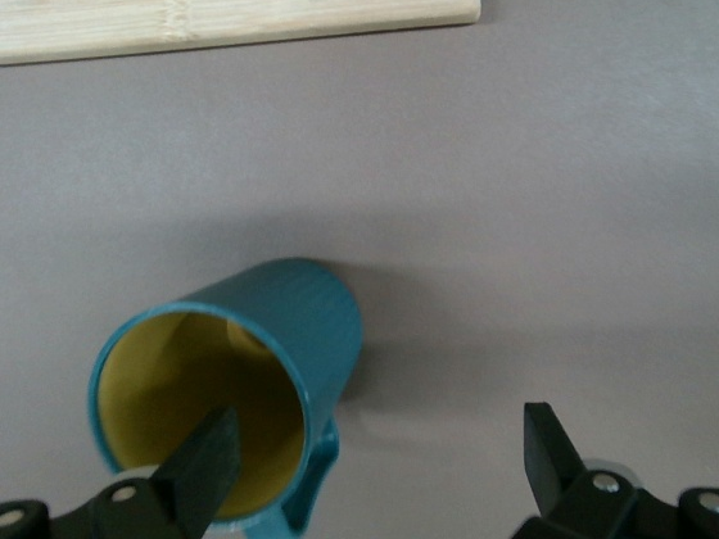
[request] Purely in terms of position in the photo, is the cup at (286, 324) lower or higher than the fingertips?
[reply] The cup at (286, 324) is higher in the photo.
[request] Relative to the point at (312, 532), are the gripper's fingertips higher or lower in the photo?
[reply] The gripper's fingertips are higher in the photo.
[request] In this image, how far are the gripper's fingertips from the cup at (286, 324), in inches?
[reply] 1.7 in away.
